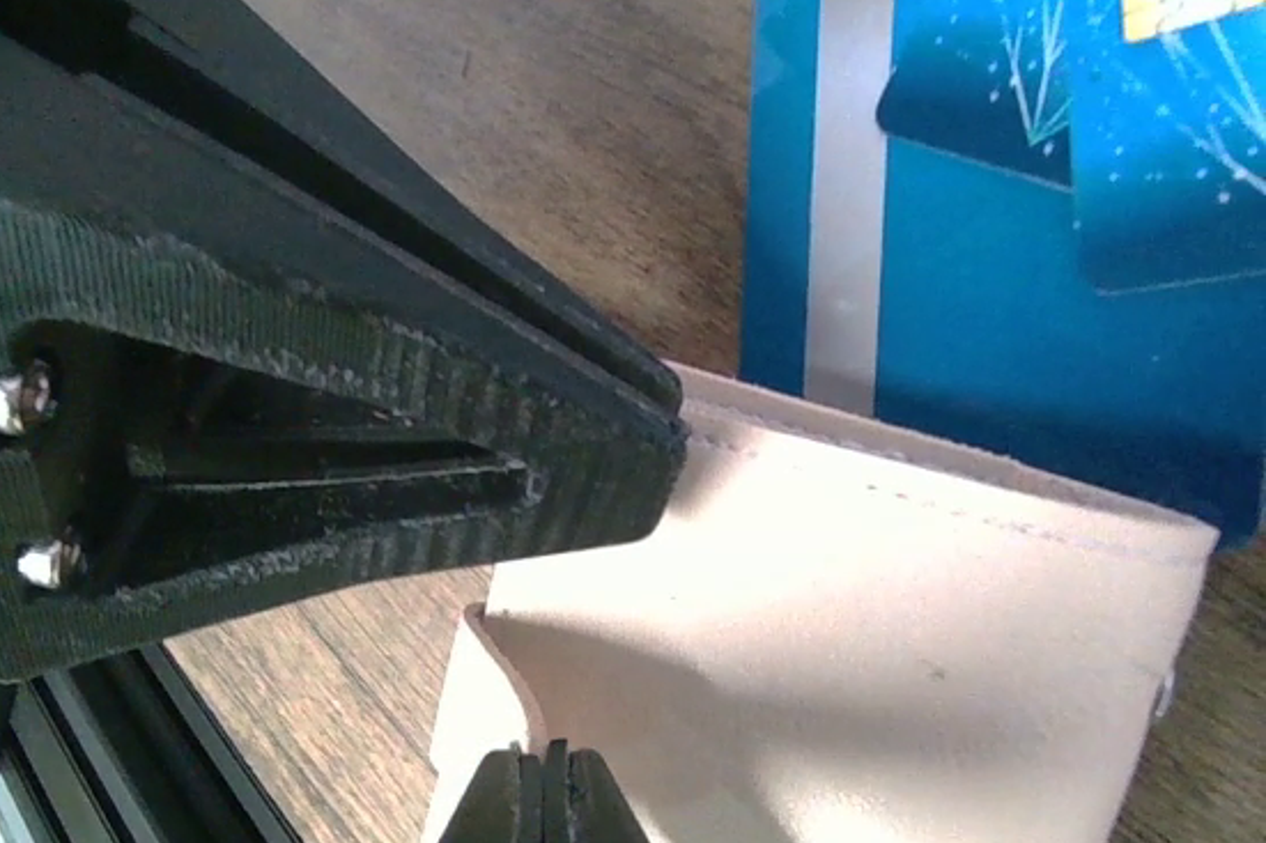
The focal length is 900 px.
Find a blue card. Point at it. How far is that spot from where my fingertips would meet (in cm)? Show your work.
Where the fingertips would meet: pixel (541, 803), depth: about 9.5 cm
Blue card: pixel (977, 88), depth: about 9.6 cm
Ahead = object depth - fingertip depth = 9.6 - 9.5 = 0.1 cm
Right of the fingertips: about 4.7 cm
Down from the fingertips: about -7.7 cm
Straight-line distance = sqrt(ahead^2 + right^2 + down^2) = sqrt(0.1^2 + 4.7^2 + (-7.7)^2) = 9.0 cm
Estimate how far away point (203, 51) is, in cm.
8.2
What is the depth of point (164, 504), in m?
0.102
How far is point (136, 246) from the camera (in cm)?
6.6
